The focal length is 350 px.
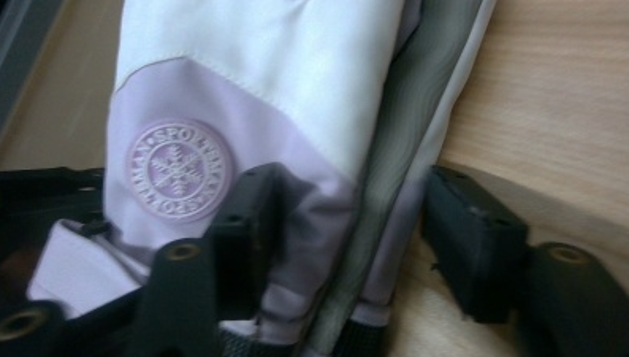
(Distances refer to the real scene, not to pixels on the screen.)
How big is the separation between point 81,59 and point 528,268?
280 mm

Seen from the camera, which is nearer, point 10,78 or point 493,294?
point 493,294

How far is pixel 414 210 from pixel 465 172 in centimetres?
2.2

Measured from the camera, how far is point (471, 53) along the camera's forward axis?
0.305 ft

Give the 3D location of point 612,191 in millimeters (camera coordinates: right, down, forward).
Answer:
(73, 3, 83)

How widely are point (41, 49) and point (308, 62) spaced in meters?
0.215

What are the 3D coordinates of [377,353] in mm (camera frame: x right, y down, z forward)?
(17, 47, 92)

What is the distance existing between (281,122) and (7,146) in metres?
0.221

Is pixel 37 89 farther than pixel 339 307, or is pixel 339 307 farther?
pixel 37 89

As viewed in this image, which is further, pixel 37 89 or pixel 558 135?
pixel 37 89

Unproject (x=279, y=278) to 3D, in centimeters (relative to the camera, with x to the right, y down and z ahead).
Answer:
(-0.9, 2.7, 9.2)

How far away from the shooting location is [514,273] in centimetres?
6.6

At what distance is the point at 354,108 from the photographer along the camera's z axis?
91mm

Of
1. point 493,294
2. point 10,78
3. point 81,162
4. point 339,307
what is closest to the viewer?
point 493,294

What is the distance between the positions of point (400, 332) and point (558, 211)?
55mm

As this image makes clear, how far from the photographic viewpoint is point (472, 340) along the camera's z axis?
9.3 cm

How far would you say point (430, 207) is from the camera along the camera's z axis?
8.9 centimetres

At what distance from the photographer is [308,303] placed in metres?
0.092

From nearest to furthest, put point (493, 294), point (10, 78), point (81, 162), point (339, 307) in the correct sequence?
point (493, 294) → point (339, 307) → point (10, 78) → point (81, 162)

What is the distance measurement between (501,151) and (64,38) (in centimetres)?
26.4

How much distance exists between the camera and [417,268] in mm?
95

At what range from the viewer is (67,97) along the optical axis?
0.236 metres

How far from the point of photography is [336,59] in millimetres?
92
